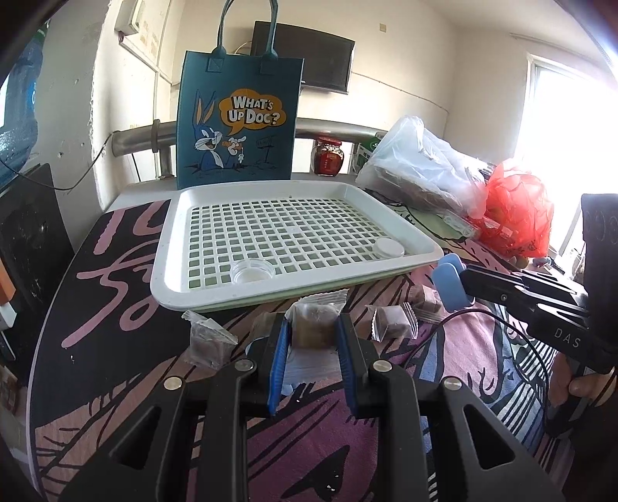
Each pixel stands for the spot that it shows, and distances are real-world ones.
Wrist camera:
point x=438, y=362 distance from point x=323, y=360: 123 millimetres
distance between point x=355, y=454 and point x=355, y=116: 2005 millimetres
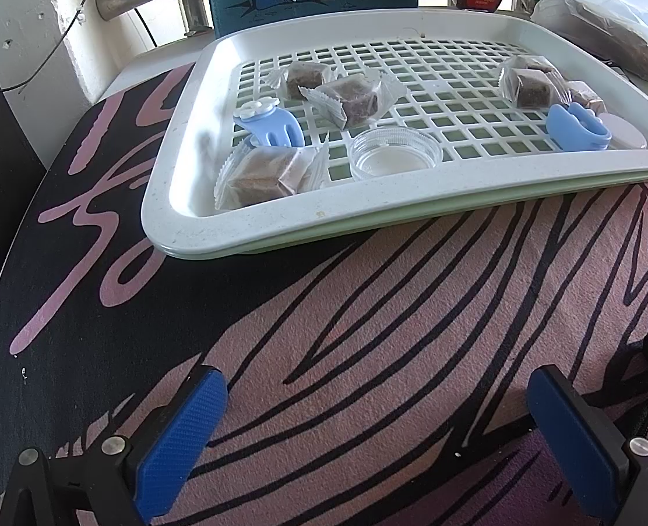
point x=427, y=338 distance from point x=365, y=393: 29 millimetres
distance between point x=563, y=469 and point x=299, y=230: 103 millimetres
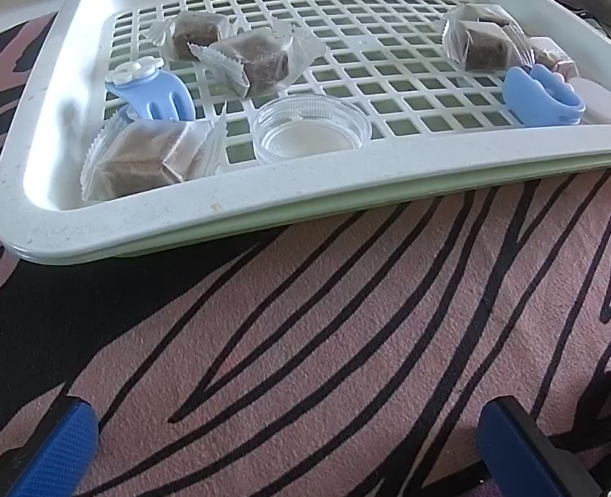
point x=181, y=256 distance from point x=370, y=102: 100 millimetres
distance between point x=381, y=187 and point x=102, y=18: 238 millimetres
